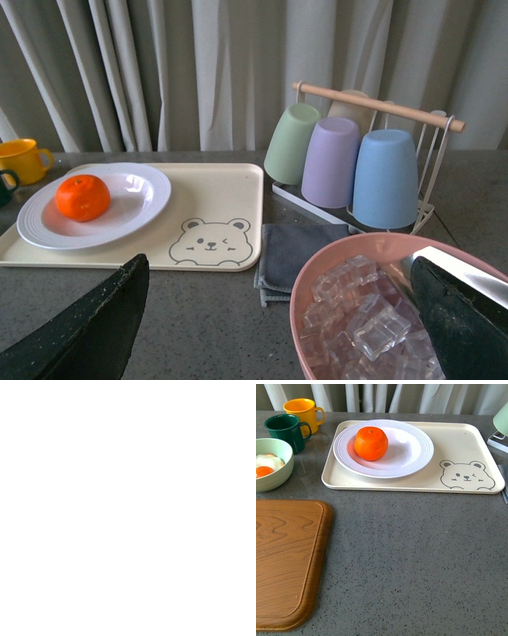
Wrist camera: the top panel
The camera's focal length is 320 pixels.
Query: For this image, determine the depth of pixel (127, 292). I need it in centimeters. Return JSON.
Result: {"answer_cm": 8.4}
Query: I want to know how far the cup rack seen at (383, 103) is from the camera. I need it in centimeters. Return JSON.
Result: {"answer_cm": 41.3}
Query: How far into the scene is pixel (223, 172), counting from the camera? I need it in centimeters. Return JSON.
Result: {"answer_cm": 61.1}
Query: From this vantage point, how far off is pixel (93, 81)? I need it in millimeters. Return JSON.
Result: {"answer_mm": 607}
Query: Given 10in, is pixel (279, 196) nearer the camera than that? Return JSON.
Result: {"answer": false}
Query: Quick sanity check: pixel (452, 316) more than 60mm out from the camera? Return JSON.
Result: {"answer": true}
